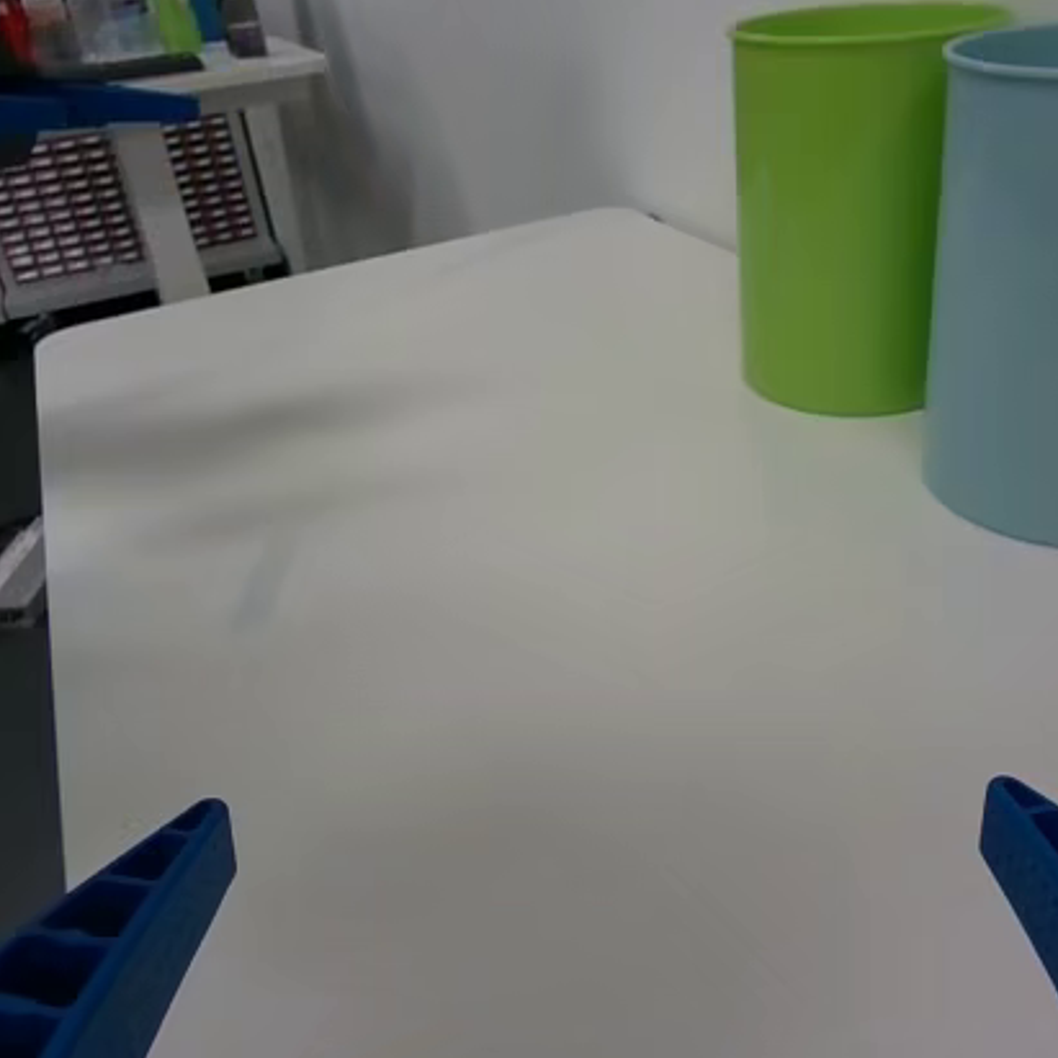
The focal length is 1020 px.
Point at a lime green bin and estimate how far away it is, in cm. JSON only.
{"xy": [837, 140], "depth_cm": 55.9}
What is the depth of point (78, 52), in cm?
165.5
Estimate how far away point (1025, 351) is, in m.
0.468
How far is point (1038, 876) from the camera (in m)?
0.123
